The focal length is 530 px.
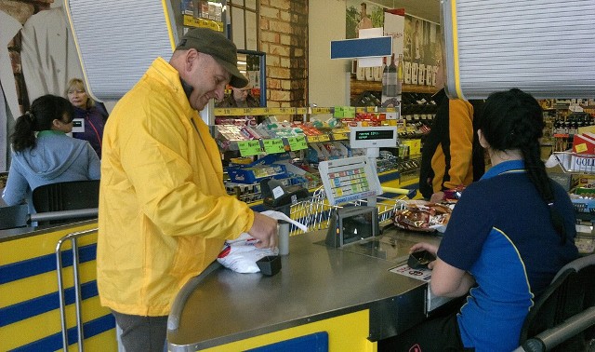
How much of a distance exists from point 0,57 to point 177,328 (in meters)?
4.10

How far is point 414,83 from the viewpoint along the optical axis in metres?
10.9

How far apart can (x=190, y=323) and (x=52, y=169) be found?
2304 mm

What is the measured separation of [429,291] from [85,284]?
6.37ft

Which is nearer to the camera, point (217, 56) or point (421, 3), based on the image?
point (217, 56)

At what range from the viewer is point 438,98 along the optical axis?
3820 mm

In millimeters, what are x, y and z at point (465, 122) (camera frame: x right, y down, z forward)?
(1096, -349, 3453)

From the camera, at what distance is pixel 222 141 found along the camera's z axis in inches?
139

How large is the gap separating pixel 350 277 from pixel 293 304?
12.8 inches

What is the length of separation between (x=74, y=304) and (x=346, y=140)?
291 centimetres

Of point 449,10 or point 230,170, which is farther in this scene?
point 230,170

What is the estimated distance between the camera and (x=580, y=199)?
2854 millimetres

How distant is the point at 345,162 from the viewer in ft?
7.83

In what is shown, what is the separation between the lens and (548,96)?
2023 mm

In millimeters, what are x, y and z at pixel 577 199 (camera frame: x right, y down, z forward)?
(1516, 128, 2859)

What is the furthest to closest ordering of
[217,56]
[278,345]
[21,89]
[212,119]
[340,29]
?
[340,29] > [21,89] > [212,119] > [217,56] > [278,345]

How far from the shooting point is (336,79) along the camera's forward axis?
8.57 m

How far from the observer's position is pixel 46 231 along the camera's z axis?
273 cm

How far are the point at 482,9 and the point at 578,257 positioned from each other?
0.95m

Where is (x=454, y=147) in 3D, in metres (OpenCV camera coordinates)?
(1.03, -0.19, 3.48)

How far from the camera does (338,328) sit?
1.66 metres

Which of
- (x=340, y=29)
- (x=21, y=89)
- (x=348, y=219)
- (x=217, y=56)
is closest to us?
(x=217, y=56)

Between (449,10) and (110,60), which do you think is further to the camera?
(110,60)
